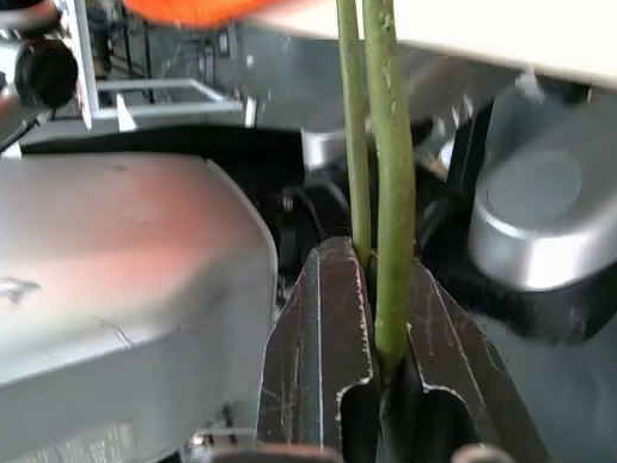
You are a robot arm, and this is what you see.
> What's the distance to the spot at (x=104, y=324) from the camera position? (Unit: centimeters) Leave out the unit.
21
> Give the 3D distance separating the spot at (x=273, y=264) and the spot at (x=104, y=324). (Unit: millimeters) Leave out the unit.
96
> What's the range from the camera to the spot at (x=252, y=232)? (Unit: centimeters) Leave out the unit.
27
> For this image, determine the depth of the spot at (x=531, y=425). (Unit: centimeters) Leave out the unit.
6
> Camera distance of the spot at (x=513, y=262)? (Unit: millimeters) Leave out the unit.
266
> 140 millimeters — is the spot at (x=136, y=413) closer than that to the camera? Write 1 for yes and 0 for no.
0
